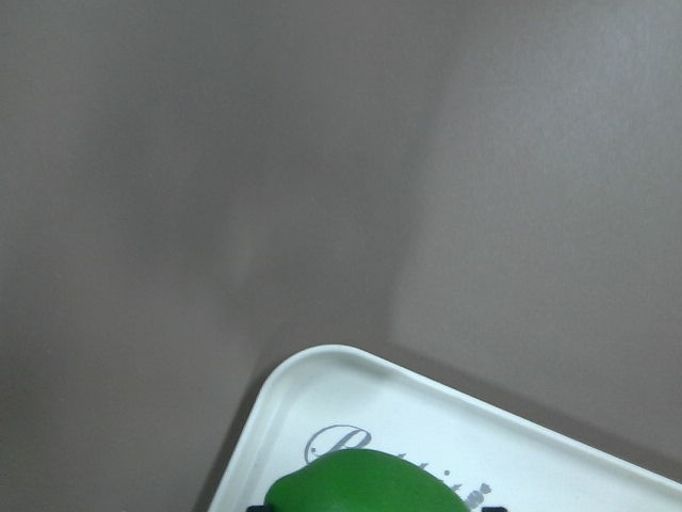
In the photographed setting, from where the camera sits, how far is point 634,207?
0.241 meters

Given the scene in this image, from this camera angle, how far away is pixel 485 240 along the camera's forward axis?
239mm

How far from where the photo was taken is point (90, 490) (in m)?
0.235

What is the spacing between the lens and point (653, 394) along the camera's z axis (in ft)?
0.792

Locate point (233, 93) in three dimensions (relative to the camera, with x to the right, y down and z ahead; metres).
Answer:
(-0.051, -0.079, 0.236)

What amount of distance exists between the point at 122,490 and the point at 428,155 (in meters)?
0.217

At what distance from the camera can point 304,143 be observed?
0.776 feet

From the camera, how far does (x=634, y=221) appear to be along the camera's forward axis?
241 mm

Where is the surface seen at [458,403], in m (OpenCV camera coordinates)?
(0.055, 0.068, 0.234)

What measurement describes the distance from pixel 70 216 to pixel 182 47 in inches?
3.77

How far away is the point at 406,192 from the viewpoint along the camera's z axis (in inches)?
9.38

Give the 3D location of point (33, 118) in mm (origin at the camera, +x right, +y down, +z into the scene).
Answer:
(-146, -66, 234)

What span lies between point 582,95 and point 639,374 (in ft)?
0.456

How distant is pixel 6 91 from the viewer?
23.3cm

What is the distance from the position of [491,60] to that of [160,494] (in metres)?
0.262

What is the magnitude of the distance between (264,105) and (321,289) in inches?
3.62

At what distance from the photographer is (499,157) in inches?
9.41

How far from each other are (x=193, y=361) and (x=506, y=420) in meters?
0.150
